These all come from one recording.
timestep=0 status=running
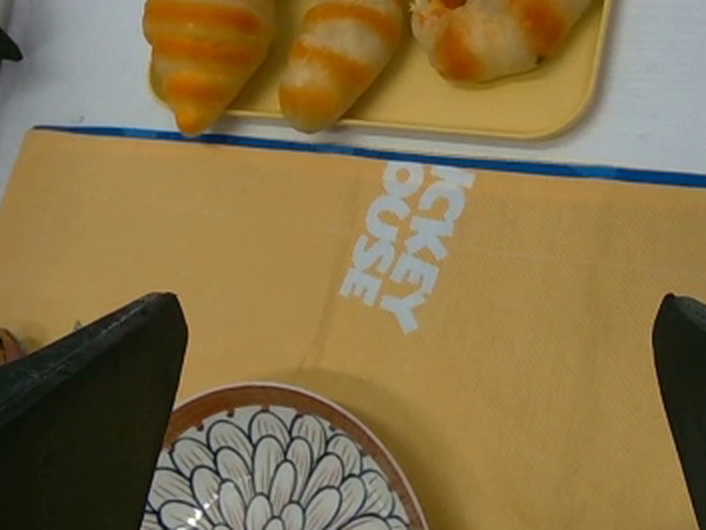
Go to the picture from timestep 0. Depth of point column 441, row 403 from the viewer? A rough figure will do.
Roughly 16 inches
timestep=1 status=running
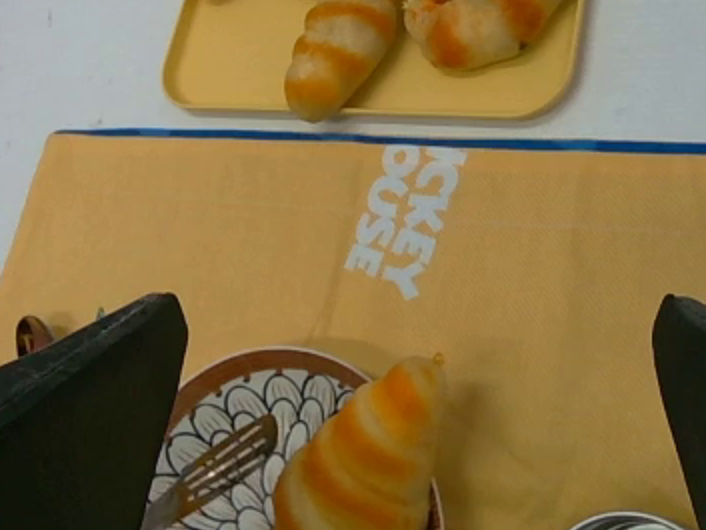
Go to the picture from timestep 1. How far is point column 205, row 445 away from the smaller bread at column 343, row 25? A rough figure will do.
Roughly 10 inches
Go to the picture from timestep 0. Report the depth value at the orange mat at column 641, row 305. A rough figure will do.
Roughly 15 inches
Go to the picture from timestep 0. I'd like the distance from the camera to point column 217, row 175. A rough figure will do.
Roughly 20 inches
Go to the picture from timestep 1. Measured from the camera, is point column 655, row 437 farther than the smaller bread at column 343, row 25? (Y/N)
N
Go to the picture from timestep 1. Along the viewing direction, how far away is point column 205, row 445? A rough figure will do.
Roughly 19 inches
